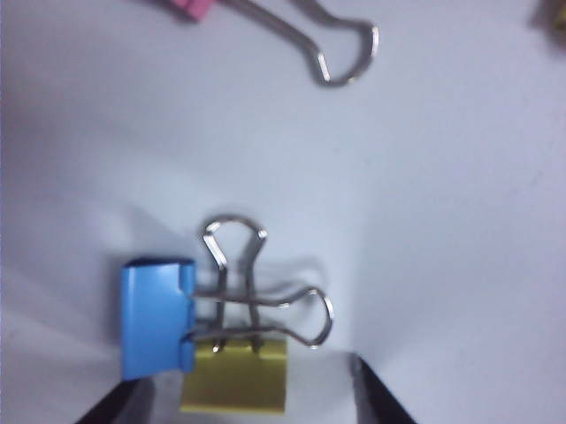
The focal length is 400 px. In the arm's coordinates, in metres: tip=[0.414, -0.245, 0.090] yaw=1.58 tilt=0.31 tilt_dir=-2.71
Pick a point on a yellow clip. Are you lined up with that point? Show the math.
Yellow clip: at (233, 379)
Going straight down, the gripper lands at: (251, 372)
Gap right in the image ~ -0.004 m
Gap up in the image ~ -0.002 m
Image right, in the arm's axes = (cos(yaw), sin(yaw)) = (cos(1.58), sin(1.58)) = (-0.009, 1.000)
Image up, in the arm's axes = (-sin(yaw), cos(yaw)) = (-1.000, -0.009)
Move = gap right * image right + gap up * image up = -0.004 * (-0.009, 1.000) + (-0.002) * (-1.000, -0.009) = (0.002, -0.004) m
Target = tip + move = (0.414, -0.245) + (0.002, -0.004) = (0.416, -0.249) m
Length of the move = sqrt(0.002**2 + (-0.004)**2) = 0.004 m
Lined up (within 0.02 m)? 0.004 < 0.02, so yes
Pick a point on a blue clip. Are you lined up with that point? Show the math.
Blue clip: at (159, 318)
Going straight down, the gripper lands at: (251, 372)
Gap right in the image ~ -0.021 m
Gap up in the image ~ 0.014 m
Image right, in the arm's axes = (cos(yaw), sin(yaw)) = (cos(1.58), sin(1.58)) = (-0.009, 1.000)
Image up, in the arm's axes = (-sin(yaw), cos(yaw)) = (-1.000, -0.009)
Move = gap right * image right + gap up * image up = -0.021 * (-0.009, 1.000) + 0.014 * (-1.000, -0.009) = (-0.014, -0.021) m
Target = tip + move = (0.414, -0.245) + (-0.014, -0.021) = (0.400, -0.266) m
Length of the move = sqrt((-0.014)**2 + (-0.021)**2) = 0.025 m
Lined up (within 0.02 m)? 0.025 >= 0.02, so no
